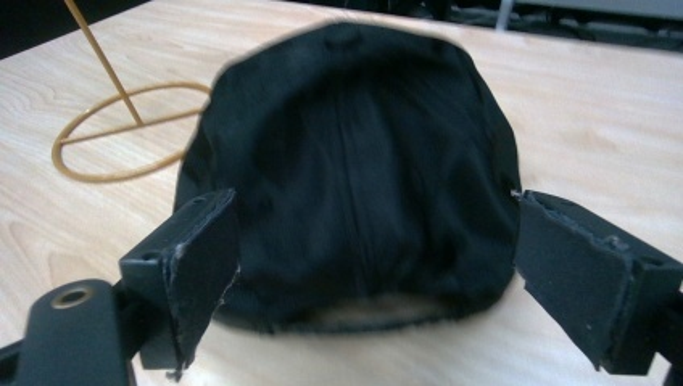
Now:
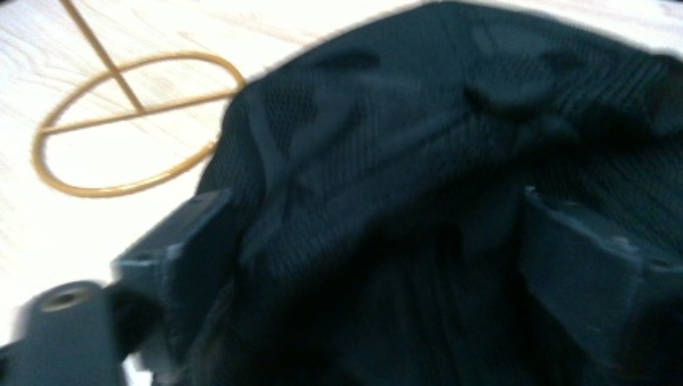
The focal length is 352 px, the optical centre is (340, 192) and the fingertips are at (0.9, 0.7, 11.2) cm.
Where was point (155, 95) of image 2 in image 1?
[150, 113]
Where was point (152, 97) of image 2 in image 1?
[147, 114]
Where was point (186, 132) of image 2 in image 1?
[176, 136]
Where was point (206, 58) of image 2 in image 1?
[188, 86]
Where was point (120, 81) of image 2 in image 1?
[126, 99]
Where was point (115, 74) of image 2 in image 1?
[122, 95]
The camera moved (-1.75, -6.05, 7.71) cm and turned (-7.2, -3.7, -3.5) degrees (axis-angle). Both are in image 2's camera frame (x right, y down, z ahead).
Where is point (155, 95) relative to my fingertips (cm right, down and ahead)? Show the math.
Match in image 1: (150, 113)
Lens distortion: small
Corrected for the turn = (150, 113) rotated by (7.2, 3.7, 3.5) degrees = (178, 57)
Parallax in y = 57 - 95 = -38 px
Pixels from centre = 57 - 192 = -135 px
Depth = (focal length × move down - pixels from centre × move ahead) / parallax = (352 × (-6.05) - (-135) × 7.71) / (-38) = (-2129.6 - (-1040.85)) / (-38) = -1088.75 / (-38) = 28.7 cm
Right of the camera ≈ -15.3 cm
Down from the camera ≈ -8.0 cm
From the fingertips = (right, down, depth) - fingertips = (-15.3, -8.0, 28.7) - (0.9, 0.7, 11.2) = (-16.2, -8.7, 17.5) cm
Would the fingertips close on that exact spot? no
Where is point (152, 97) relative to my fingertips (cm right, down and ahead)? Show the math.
Match in image 1: (147, 114)
Lens distortion: small
Corrected for the turn = (147, 114) rotated by (7.2, 3.7, 3.5) degrees = (175, 58)
Parallax in y = 58 - 97 = -39 px
Pixels from centre = 58 - 192 = -134 px
Depth = (focal length × move down - pixels from centre × move ahead) / parallax = (352 × (-6.05) - (-134) × 7.71) / (-39) = (-2129.6 - (-1033.14)) / (-39) = -1096.46 / (-39) = 28.1 cm
Right of the camera ≈ -15.2 cm
Down from the camera ≈ -7.7 cm
From the fingertips = (right, down, depth) - fingertips = (-15.2, -7.7, 28.1) - (0.9, 0.7, 11.2) = (-16.1, -8.4, 16.9) cm
Would the fingertips close on that exact spot? no
